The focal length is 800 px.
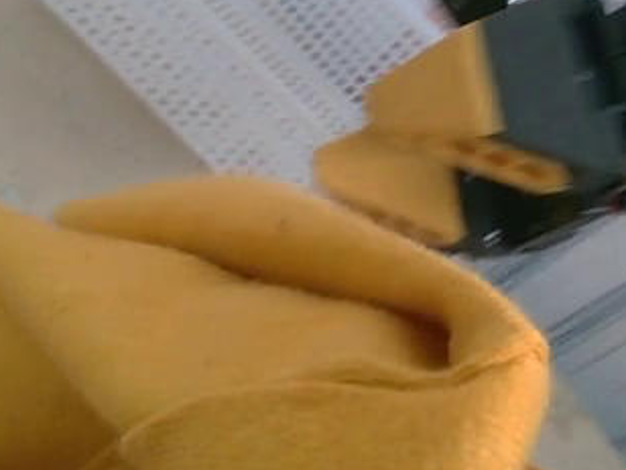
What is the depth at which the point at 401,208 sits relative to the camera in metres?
0.300

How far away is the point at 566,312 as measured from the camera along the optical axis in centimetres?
74.1

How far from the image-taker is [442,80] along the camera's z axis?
0.233 metres

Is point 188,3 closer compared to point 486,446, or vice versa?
point 486,446

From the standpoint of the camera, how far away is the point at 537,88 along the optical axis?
0.762ft

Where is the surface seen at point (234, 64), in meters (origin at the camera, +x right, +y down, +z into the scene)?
(-0.044, -0.096, 0.440)

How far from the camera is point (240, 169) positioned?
0.509m

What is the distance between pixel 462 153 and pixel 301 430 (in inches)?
6.84

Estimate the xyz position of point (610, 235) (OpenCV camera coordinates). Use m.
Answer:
(0.261, -0.001, 0.701)

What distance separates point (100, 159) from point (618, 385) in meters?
0.516

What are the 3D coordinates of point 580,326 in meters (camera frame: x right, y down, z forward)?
(0.244, 0.082, 0.738)

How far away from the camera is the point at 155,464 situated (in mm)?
76

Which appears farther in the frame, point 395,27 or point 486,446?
point 395,27

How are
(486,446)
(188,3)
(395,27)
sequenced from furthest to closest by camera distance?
(395,27) > (188,3) > (486,446)

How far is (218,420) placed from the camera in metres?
0.081

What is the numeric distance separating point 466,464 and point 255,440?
0.020 metres

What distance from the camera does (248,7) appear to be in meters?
0.664

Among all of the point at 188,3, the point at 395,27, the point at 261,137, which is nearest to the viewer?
the point at 188,3

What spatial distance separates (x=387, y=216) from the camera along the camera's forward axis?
0.996 feet

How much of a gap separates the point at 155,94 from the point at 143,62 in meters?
0.024

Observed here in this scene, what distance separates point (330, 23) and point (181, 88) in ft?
0.726

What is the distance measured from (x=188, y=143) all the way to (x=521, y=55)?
1.074ft

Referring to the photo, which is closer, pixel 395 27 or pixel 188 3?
pixel 188 3
